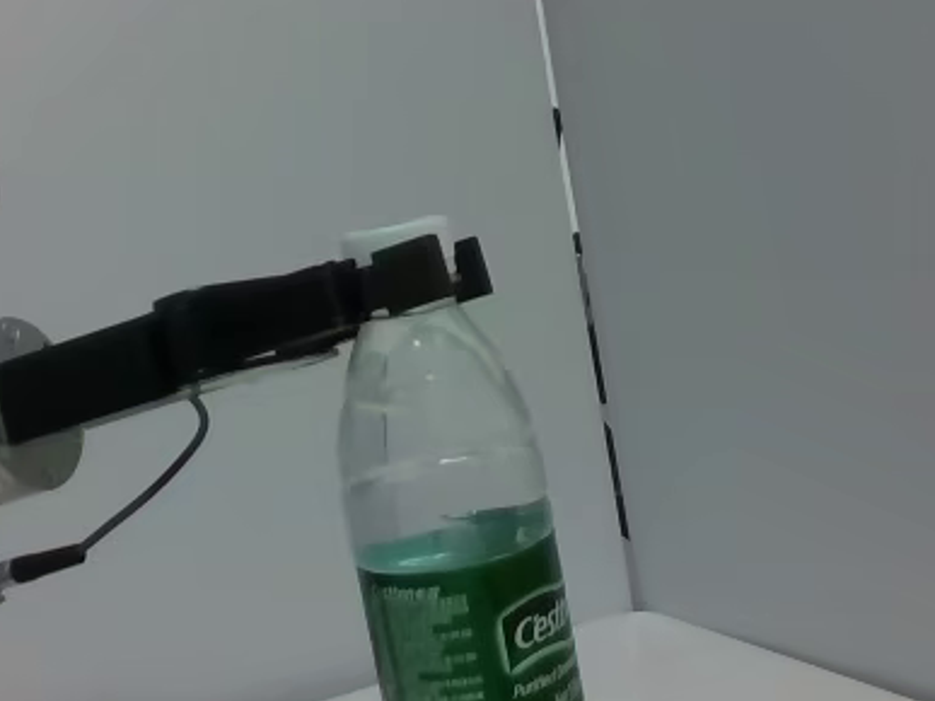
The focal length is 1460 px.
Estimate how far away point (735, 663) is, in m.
0.792
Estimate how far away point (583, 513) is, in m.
0.925
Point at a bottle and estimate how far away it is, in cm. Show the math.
Location: (445, 503)
Edge pixels: (361, 588), (556, 553)
Span in pixels = sqrt((556 - 361)**2 + (588 - 553)**2) = 198 px
Actual span ~ 6.0 cm
Depth = focal length * actual span / span in pixels = 1460 * 6.0 / 198 = 44.2 cm
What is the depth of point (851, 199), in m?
0.695
